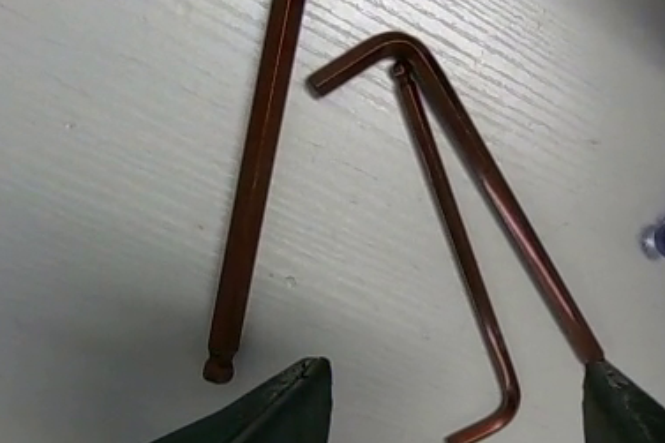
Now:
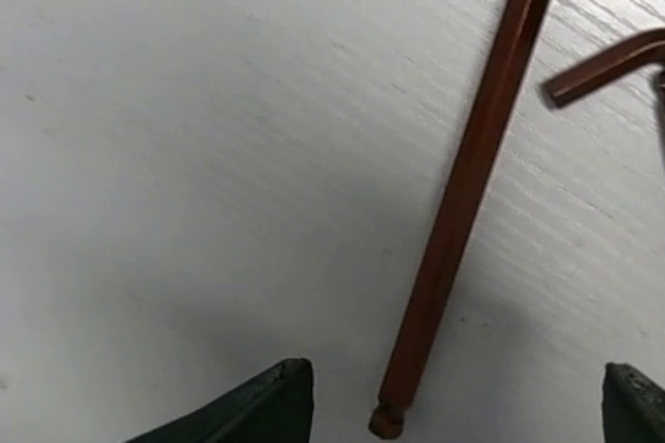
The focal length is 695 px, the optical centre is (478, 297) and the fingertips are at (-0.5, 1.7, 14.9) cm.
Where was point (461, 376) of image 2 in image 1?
[276, 321]
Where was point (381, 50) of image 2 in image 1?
[171, 61]
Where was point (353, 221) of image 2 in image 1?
[167, 204]
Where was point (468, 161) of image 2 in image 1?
[256, 145]
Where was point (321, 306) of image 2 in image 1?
[149, 279]
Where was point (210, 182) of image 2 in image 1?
[34, 185]
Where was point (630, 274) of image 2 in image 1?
[397, 221]
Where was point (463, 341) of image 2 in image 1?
[271, 291]
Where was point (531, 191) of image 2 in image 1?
[309, 164]
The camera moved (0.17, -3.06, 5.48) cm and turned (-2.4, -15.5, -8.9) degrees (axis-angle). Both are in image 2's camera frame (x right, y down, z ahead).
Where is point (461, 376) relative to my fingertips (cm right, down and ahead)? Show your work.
In image 1: (276, 321)
Lens distortion: small
With the camera's turn undone = (276, 321) rotated by (2.4, 15.5, 8.9) degrees = (470, 275)
Disparity in y = 275 - 376 = -101 px
Pixels from centre = 275 - 297 = -22 px
Depth = (focal length * move down - pixels from centre * move ahead) / disparity = (695 * (-3.06) - (-22) * 5.48) / (-101) = (-2126.7 - (-120.56)) / (-101) = -2006.14 / (-101) = 19.9 cm
Right of the camera = (x - centre x) * depth / focal length = (461 - 478) * 19.9 / 695 = -0.5 cm
Down from the camera = (y - centre y) * depth / focal length = (376 - 297) * 19.9 / 695 = 2.3 cm
From the fingertips = (right, down, depth) - fingertips = (-0.5, 2.3, 19.9) - (-0.5, 1.7, 14.9) = (0.0, 0.6, 5.0) cm
Between the fingers? no
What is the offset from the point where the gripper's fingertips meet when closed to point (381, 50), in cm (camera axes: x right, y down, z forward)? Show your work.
In image 1: (171, 61)
Lens distortion: small
With the camera's turn undone = (171, 61) rotated by (2.4, 15.5, 8.9) degrees = (412, 17)
Disparity in y = 17 - 50 = -33 px
Pixels from centre = 17 - 297 = -280 px
Depth = (focal length * move down - pixels from centre * move ahead) / disparity = (695 * (-3.06) - (-280) * 5.48) / (-33) = (-2126.7 - (-1534.4)) / (-33) = -592.3 / (-33) = 17.9 cm
Right of the camera = (x - centre x) * depth / focal length = (381 - 478) * 17.9 / 695 = -2.5 cm
Down from the camera = (y - centre y) * depth / focal length = (50 - 297) * 17.9 / 695 = -6.4 cm
From the fingertips = (right, down, depth) - fingertips = (-2.5, -6.4, 17.9) - (-0.5, 1.7, 14.9) = (-2.0, -8.1, 3.0) cm
Between the fingers? no
